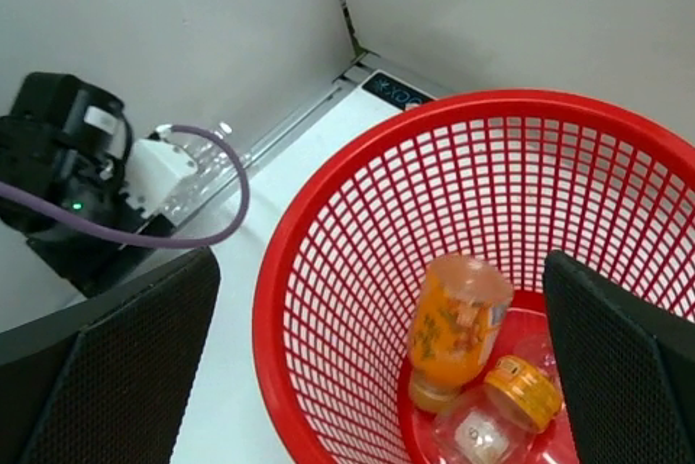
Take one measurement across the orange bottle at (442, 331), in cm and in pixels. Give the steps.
Real size ≈ 5.8 cm
Endpoints: (413, 322), (491, 348)
Size in the image = √((491 - 413)² + (348 - 322)²) = 82 px
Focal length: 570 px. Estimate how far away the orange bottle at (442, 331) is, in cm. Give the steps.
Depth = focal length · real size / size in the image = 570 · 5.8 / 82 = 40.3 cm
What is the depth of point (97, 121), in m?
0.426
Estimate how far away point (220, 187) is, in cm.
64.5
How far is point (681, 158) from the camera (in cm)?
29.8
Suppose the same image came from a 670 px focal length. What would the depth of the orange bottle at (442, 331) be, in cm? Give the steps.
Depth = focal length · real size / size in the image = 670 · 5.8 / 82 = 47.4 cm
